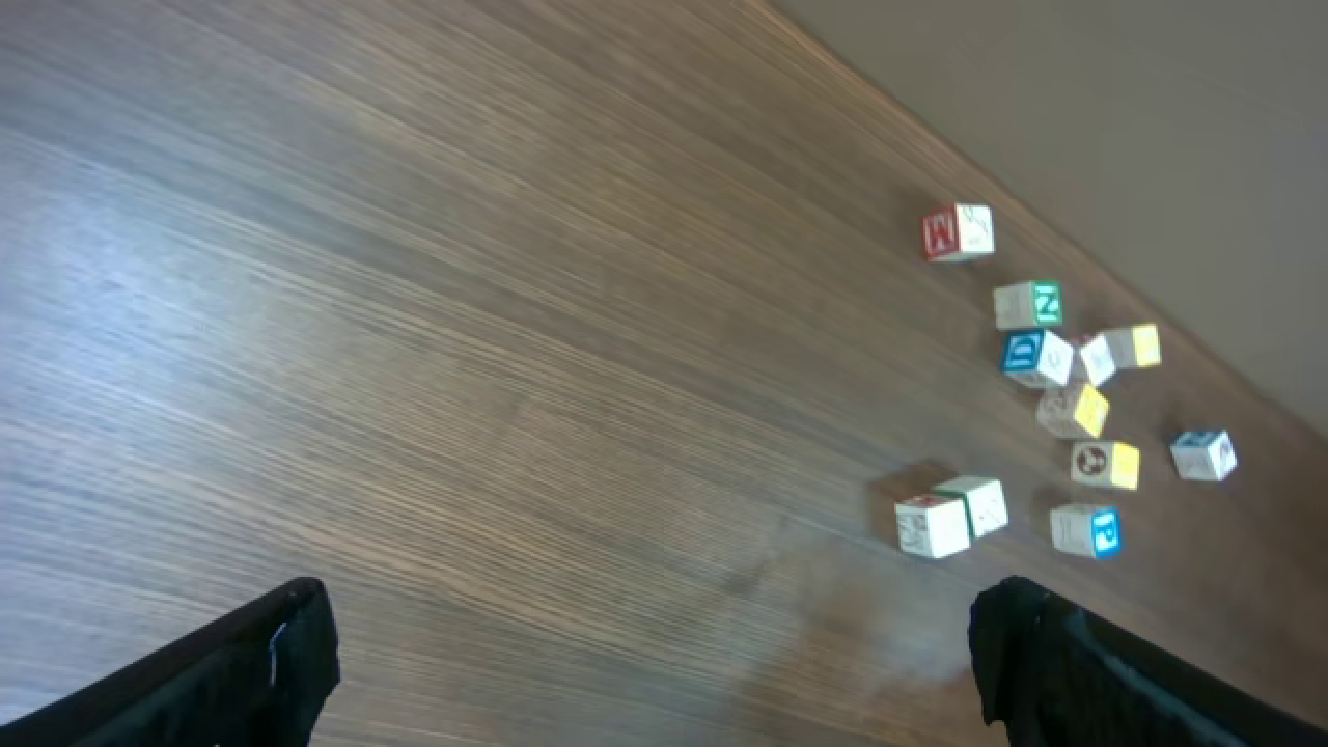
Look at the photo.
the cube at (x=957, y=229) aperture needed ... 4.2 centimeters
